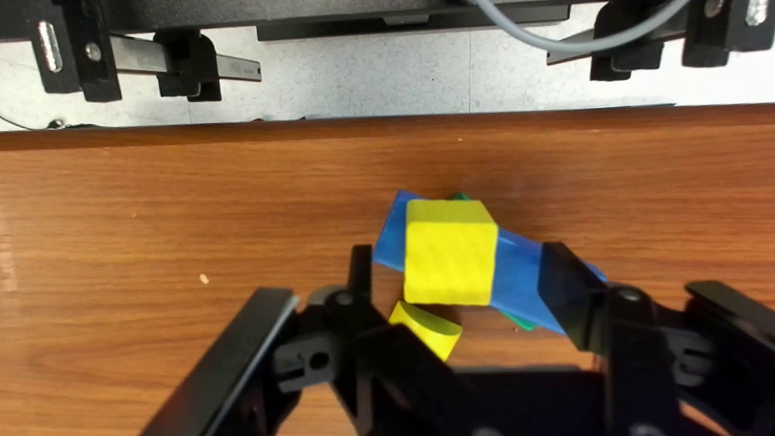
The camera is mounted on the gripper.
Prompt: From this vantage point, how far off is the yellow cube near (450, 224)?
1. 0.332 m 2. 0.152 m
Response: 2. 0.152 m

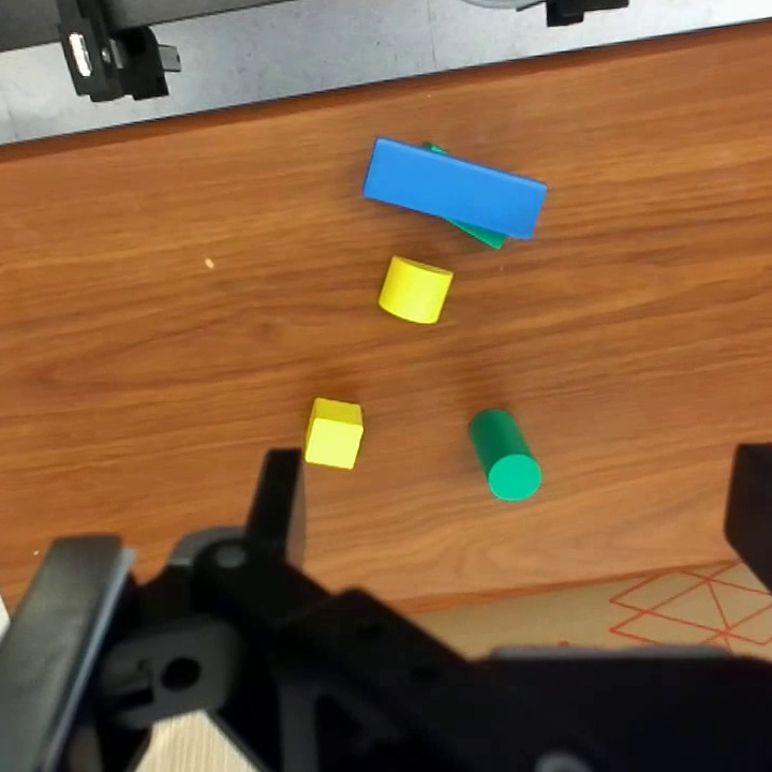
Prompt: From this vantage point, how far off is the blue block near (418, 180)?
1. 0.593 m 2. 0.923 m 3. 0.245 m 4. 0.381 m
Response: 4. 0.381 m

